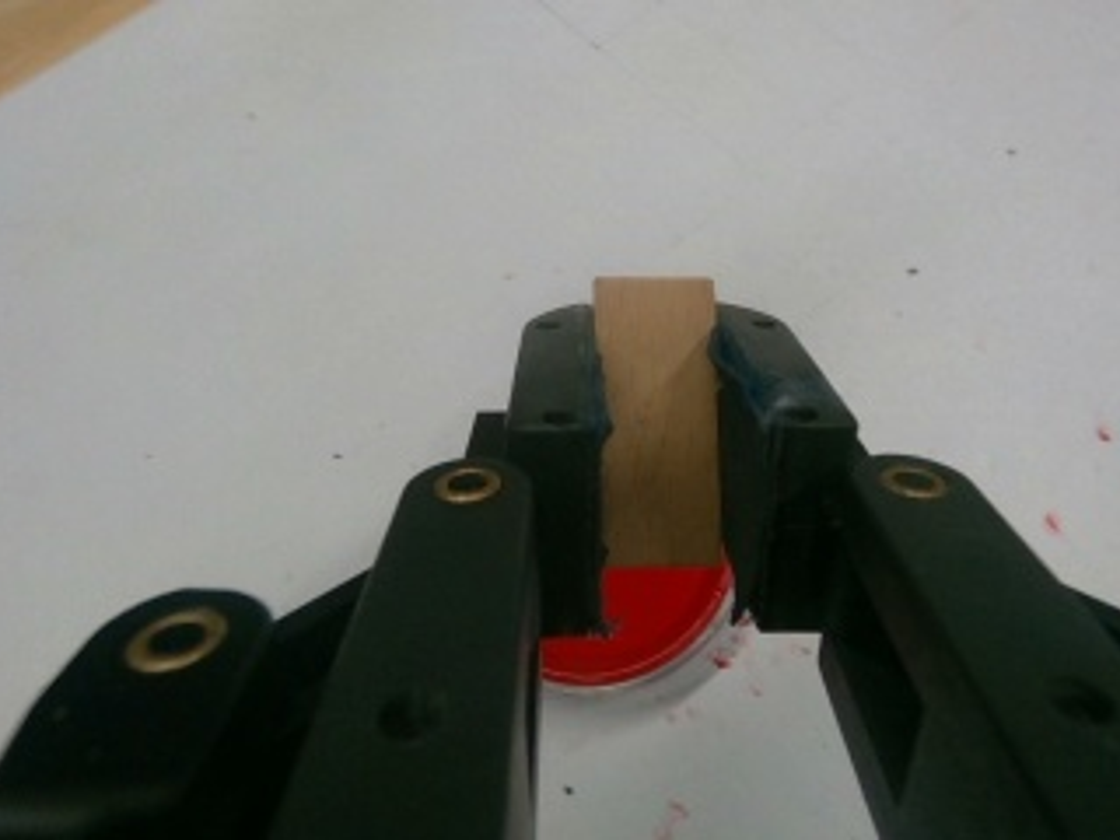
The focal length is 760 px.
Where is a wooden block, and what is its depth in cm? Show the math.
Position in the image: (652, 313)
Edges: (653, 283), (664, 566)
Size in pixels = sqrt((664 - 653)**2 + (566 - 283)**2) = 283 px
Actual size ~ 3.9 cm
Distance from the camera = focal length * actual size / size in pixels = 760 * 3.9 / 283 = 10.5 cm
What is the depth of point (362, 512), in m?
0.217
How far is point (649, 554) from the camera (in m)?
0.101
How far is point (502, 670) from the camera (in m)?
0.055
